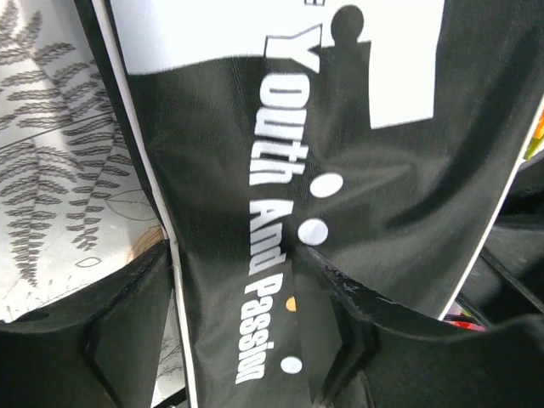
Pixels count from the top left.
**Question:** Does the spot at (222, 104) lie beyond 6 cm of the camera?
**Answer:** yes

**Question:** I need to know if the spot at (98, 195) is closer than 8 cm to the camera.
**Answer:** no

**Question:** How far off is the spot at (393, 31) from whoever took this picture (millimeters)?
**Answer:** 118

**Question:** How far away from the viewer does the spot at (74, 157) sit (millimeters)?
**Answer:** 116

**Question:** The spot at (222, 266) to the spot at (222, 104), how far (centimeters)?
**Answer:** 6.0

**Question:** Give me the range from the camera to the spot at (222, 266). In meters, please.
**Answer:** 0.137

